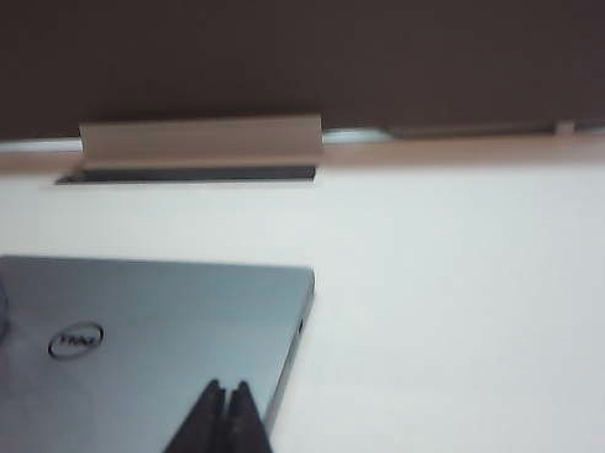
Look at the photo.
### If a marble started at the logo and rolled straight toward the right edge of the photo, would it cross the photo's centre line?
Yes

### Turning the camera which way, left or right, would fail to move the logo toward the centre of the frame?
Right

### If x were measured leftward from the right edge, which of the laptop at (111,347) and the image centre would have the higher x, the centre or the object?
The object

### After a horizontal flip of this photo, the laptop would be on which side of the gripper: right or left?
Right

